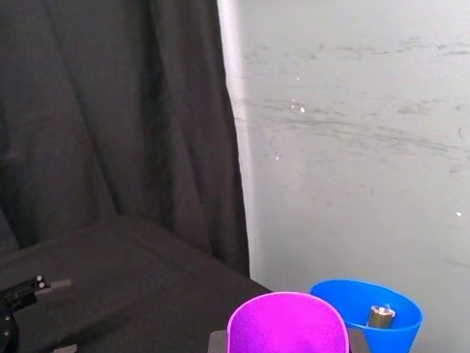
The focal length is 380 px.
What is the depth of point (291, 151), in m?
0.82
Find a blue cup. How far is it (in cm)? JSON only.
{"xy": [352, 298], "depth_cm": 31.3}
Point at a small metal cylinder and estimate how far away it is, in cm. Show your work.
Pixel: (380, 316)
Edge pixels: (370, 315), (393, 319)
Apparent size = sqrt((393 - 370)**2 + (319 - 315)**2) = 23 px
Real size ~ 1.7 cm
Depth = focal length * real size / apparent size = 380 * 1.7 / 23 = 28.1 cm
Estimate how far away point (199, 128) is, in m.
0.85
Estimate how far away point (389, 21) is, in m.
0.56
